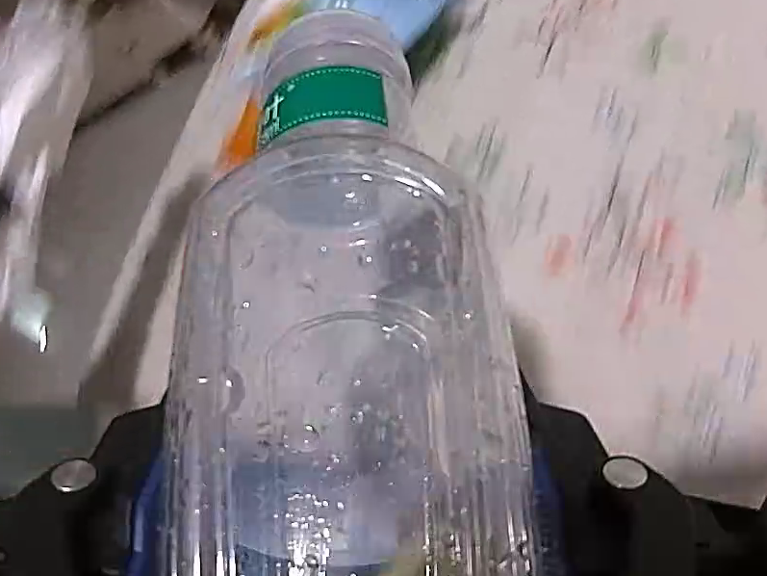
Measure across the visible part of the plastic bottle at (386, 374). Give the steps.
Actual span ≈ 5.3 cm
Edges: (170, 384), (515, 369)
Span in pixels = sqrt((515 - 170)^2 + (384 - 369)^2) = 345 px
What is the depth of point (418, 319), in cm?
8.8
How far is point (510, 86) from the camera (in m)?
0.234
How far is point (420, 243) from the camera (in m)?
0.097
